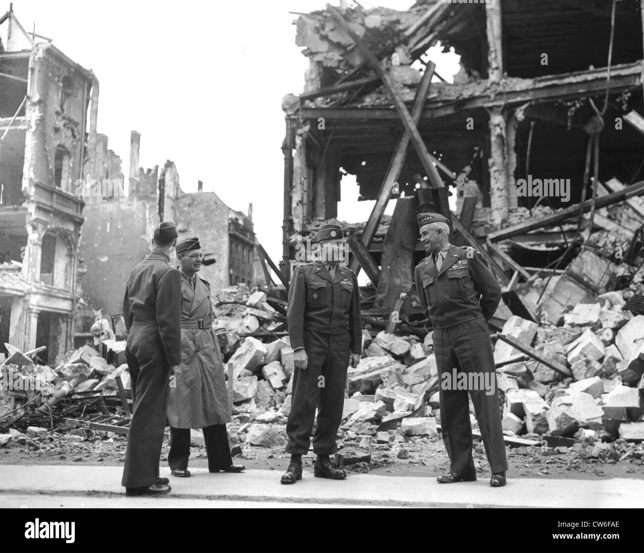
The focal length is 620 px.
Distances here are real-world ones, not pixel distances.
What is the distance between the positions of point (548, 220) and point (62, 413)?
11089 mm

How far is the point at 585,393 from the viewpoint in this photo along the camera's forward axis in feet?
24.2

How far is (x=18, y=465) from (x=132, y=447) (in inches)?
90.0

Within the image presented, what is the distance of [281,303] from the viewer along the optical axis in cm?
1281

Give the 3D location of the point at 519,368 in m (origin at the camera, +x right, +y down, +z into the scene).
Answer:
(2.75, 1.27, 8.65)

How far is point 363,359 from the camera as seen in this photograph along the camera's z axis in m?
9.90

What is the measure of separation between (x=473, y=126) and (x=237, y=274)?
18.8 meters

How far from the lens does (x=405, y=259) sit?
12.7 metres

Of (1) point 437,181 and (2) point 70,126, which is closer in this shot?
(1) point 437,181

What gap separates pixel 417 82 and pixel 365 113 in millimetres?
1697

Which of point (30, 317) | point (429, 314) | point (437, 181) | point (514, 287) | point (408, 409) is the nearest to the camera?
point (429, 314)

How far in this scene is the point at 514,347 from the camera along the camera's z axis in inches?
359

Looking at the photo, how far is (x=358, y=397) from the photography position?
8914mm

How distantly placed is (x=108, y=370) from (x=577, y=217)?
1092 centimetres

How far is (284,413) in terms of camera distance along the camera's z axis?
8.48 meters

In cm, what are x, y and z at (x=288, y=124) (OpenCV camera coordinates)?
(-98, -446, 1828)

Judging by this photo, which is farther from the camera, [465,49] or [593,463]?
[465,49]

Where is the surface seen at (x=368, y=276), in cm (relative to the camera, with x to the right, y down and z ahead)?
(101, 1, 1341)

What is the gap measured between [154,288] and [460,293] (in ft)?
7.20

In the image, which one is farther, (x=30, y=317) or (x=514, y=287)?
(x=30, y=317)

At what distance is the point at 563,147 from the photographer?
65.9 ft

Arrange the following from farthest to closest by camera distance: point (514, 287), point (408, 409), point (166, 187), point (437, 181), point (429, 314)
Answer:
1. point (166, 187)
2. point (437, 181)
3. point (514, 287)
4. point (408, 409)
5. point (429, 314)

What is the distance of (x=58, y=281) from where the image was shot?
26016mm
